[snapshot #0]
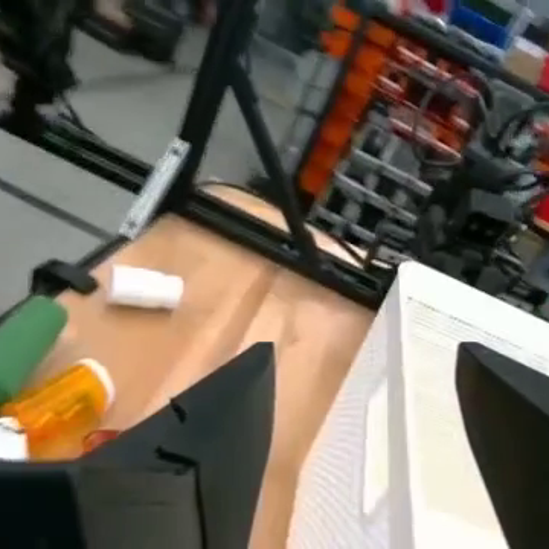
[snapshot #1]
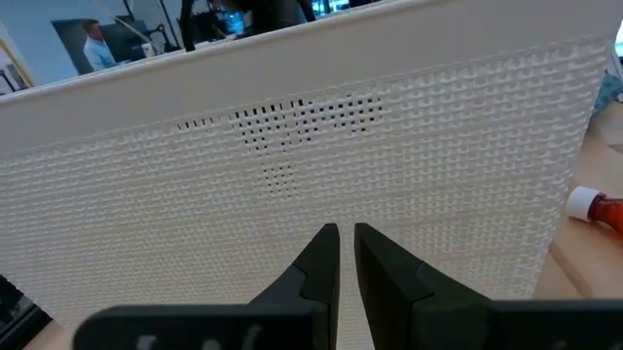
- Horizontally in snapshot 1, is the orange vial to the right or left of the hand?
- Right
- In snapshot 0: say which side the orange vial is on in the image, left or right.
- Left
